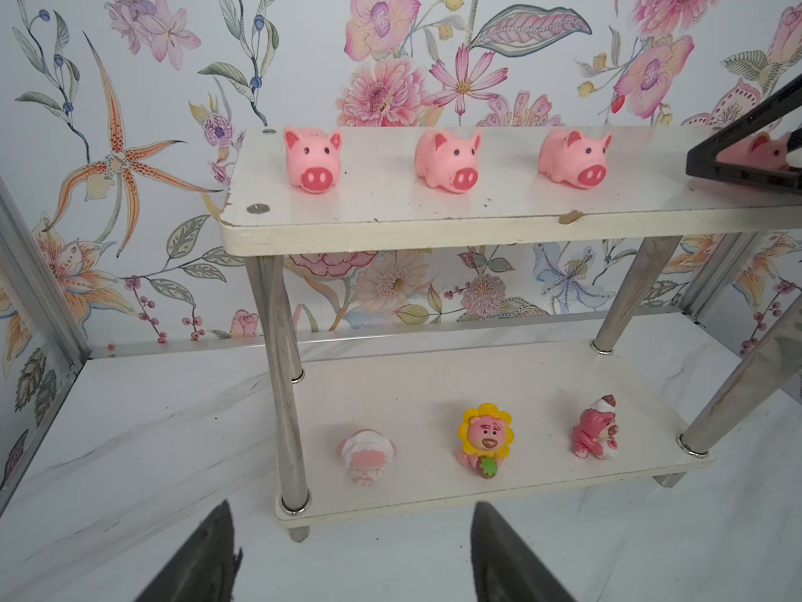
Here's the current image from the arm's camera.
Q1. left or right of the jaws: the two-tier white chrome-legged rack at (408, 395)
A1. right

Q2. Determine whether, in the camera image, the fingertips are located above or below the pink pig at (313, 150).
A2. below

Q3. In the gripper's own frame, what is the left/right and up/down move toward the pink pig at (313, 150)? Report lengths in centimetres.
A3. left by 2.2, then up by 7.4

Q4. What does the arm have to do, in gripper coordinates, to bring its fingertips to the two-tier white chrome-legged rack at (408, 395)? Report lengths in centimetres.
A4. right by 6.9, then down by 20.7, then forward by 31.5

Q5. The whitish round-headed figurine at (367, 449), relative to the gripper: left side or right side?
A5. right

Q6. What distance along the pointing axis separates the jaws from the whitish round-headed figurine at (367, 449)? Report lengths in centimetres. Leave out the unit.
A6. 19.5

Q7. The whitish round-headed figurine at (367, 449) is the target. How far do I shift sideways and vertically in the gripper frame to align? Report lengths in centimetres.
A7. right by 1.3, then down by 17.4

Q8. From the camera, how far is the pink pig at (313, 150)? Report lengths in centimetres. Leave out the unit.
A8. 19.9

